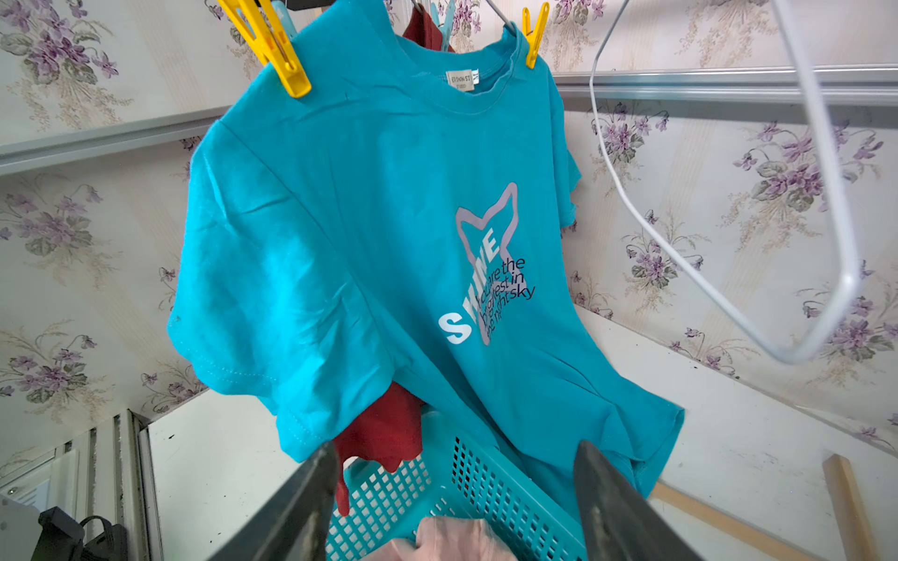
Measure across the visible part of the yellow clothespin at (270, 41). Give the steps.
True span ≈ 1.9 cm
Opposite edges: (253, 52), (285, 32)
Apparent span = √((285 − 253)² + (52 − 32)²) = 38 px
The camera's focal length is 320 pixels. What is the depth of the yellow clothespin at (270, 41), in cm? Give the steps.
Distance from the camera = focal length × true span / apparent span = 320 × 1.9 / 38 = 16.0 cm
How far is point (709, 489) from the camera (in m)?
0.380
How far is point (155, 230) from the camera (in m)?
0.494
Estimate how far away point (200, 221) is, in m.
0.161
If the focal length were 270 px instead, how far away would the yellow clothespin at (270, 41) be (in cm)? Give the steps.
Distance from the camera = focal length × true span / apparent span = 270 × 1.9 / 38 = 13.5 cm
